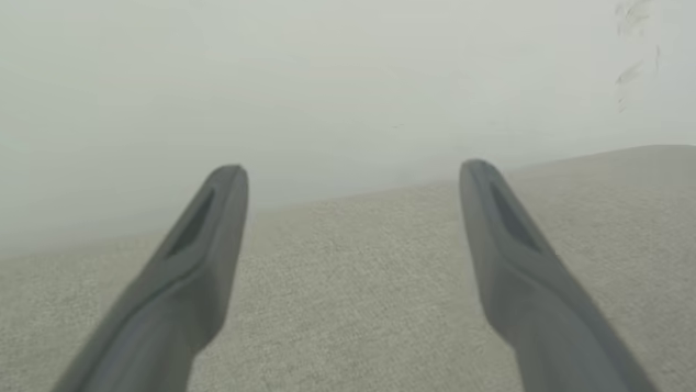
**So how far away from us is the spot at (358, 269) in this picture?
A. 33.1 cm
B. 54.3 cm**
A.

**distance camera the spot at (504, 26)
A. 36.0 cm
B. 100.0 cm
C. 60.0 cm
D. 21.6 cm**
C.

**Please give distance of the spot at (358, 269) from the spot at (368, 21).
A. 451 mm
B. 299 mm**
B.

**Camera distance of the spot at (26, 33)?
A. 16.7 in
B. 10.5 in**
A.

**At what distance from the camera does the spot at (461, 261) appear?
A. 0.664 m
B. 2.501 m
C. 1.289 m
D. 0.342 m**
D.

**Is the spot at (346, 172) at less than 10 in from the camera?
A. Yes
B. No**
B.

